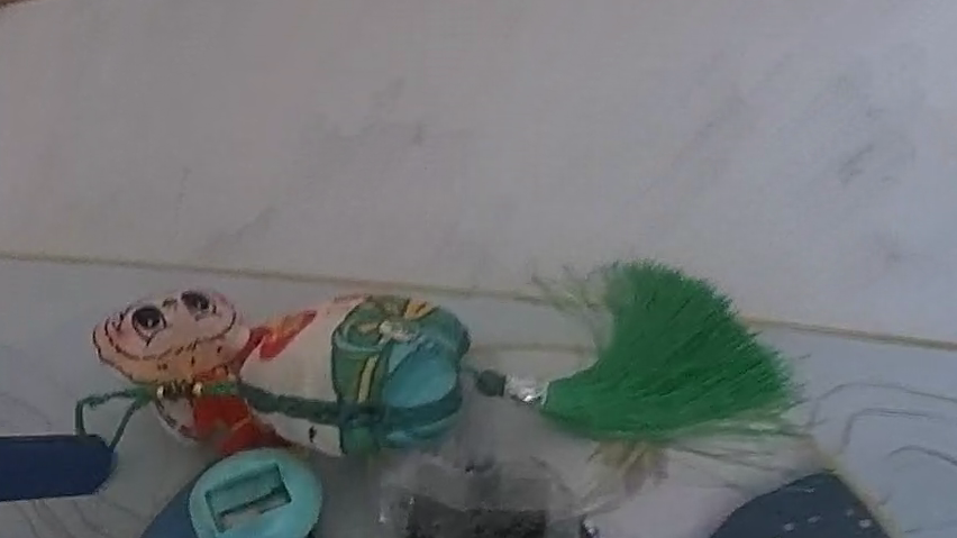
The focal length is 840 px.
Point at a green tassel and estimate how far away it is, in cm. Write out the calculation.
Pixel: (681, 364)
Opposite edges: (602, 340), (778, 422)
Span in the image = sqrt((778 - 602)^2 + (422 - 340)^2) = 194 px
True span ≈ 6.3 cm
Depth = focal length * true span / span in the image = 840 * 6.3 / 194 = 27.3 cm
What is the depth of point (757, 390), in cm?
25.8
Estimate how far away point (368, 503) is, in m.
0.241
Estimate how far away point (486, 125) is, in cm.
36.1
